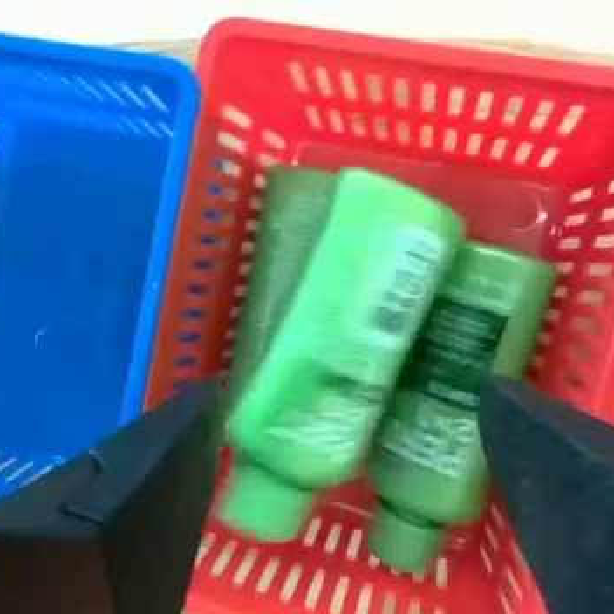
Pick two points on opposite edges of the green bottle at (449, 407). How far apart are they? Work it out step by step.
True span ≈ 9.9 cm
Endpoints: (397, 567), (501, 250)
Span in pixels = sqrt((501 - 397)^2 + (567 - 250)^2) = 334 px
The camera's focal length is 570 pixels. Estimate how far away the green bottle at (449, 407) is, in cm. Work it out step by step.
Depth = focal length * true span / span in pixels = 570 * 9.9 / 334 = 16.9 cm
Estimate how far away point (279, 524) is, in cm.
15.4
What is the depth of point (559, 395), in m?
0.146
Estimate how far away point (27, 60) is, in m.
0.153
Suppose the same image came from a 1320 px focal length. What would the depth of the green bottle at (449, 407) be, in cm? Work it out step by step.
Depth = focal length * true span / span in pixels = 1320 * 9.9 / 334 = 39.1 cm
